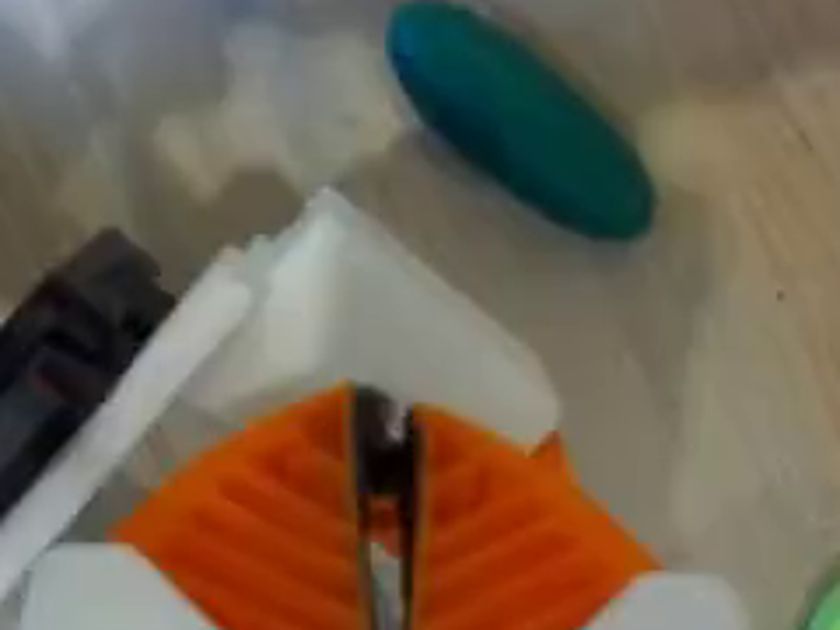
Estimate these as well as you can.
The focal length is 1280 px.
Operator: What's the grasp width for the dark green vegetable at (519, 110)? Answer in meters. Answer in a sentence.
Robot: The breadth of the dark green vegetable at (519, 110) is about 0.034 meters.
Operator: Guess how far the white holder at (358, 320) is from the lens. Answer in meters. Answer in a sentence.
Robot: From the viewpoint of this photo, the white holder at (358, 320) is 0.201 meters away.
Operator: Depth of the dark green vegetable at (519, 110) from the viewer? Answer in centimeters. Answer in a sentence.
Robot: The distance between the lens and the dark green vegetable at (519, 110) is 33.7 centimeters.
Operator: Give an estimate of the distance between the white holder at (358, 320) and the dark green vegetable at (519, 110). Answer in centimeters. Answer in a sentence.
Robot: The 3D distance between the white holder at (358, 320) and the dark green vegetable at (519, 110) comes to 15.5 centimeters.
